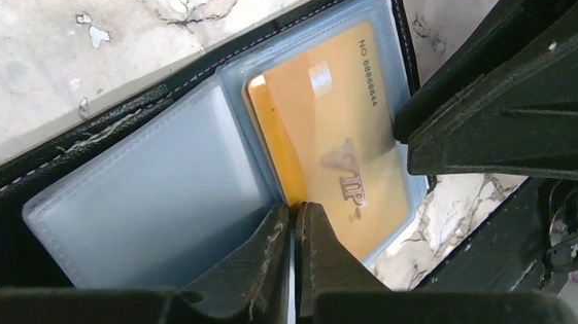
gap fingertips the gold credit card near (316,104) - 3.7 cm
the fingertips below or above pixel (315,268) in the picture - above
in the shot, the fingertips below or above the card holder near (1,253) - above
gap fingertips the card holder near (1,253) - 8.1 cm
